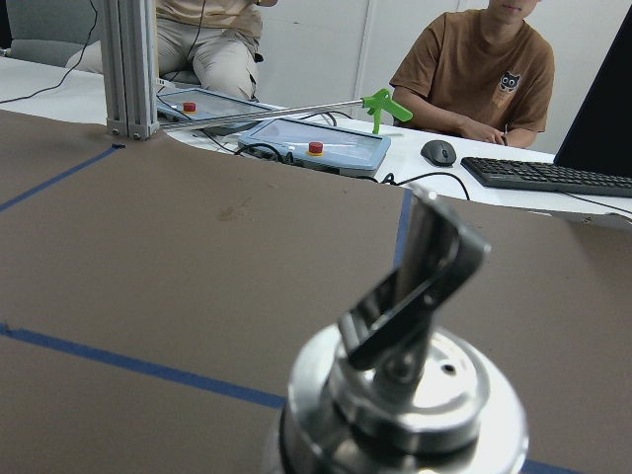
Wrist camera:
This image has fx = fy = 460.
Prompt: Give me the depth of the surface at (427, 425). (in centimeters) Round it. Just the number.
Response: 11

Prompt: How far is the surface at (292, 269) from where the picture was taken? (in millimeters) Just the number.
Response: 429

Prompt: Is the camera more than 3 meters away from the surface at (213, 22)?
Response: Nope

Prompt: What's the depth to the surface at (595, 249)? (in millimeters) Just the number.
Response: 541

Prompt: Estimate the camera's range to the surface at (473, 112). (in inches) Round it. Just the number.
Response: 63

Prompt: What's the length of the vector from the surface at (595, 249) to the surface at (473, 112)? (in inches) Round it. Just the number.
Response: 46

